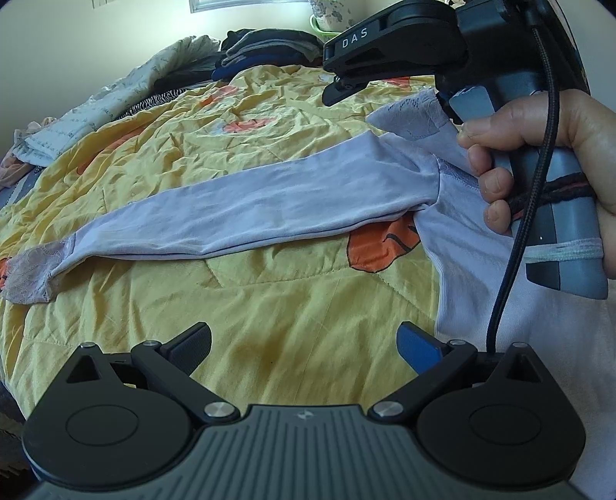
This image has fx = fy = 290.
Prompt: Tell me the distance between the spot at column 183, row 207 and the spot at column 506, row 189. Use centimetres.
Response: 24.8

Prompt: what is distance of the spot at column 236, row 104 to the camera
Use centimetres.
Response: 44.5

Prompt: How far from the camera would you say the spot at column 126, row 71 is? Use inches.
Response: 52.8

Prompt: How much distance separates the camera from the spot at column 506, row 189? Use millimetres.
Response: 104

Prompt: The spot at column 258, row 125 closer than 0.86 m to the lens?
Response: yes

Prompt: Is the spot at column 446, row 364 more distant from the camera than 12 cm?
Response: no

